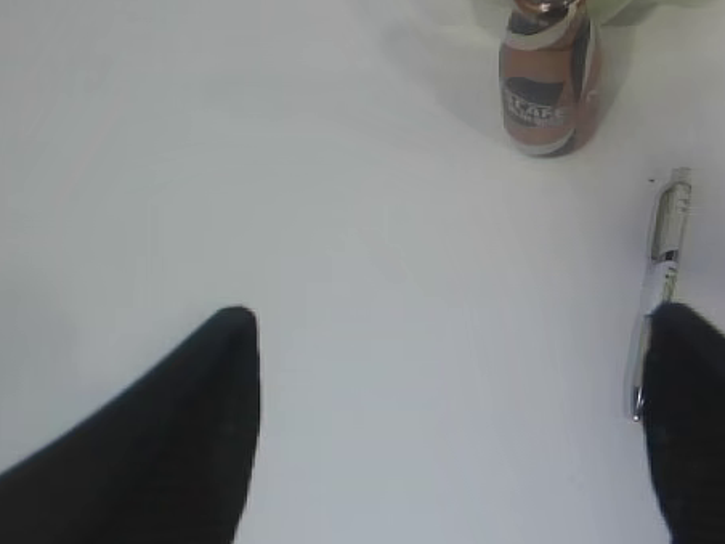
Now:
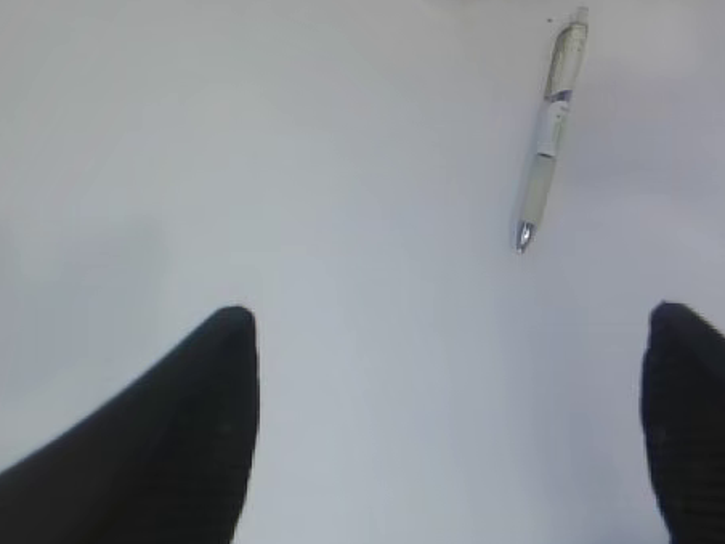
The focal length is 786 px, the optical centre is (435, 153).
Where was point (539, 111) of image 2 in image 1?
[646, 271]
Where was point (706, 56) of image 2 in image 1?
out of view
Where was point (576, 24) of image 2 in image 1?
[679, 185]
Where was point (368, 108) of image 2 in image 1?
[476, 268]
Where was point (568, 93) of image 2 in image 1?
[675, 253]
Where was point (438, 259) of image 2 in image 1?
[551, 424]
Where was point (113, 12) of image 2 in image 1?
[244, 181]
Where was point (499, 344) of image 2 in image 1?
[618, 518]
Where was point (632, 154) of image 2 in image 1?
out of view
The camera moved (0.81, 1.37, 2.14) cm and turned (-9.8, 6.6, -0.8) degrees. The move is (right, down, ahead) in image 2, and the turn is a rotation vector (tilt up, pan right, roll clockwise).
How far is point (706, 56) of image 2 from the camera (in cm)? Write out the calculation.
In image 1: out of view, so can't triangulate
Depth by eye ≈ 44.9 cm
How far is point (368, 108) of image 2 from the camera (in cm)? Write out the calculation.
In image 1: (476, 268)
Lens distortion: small
Corrected for the turn = (476, 268) rotated by (9.8, -6.6, 0.8) degrees = (385, 133)
Disparity in y = 133 - 108 = 25 px
Pixels from centre = 133 - 153 = -20 px
Depth = (focal length × move down - pixels from centre × move ahead) / disparity = (786 × 1.37 - (-20) × 2.14) / 25 = (1076.82 - (-42.8)) / 25 = 1119.62 / 25 = 44.8 cm
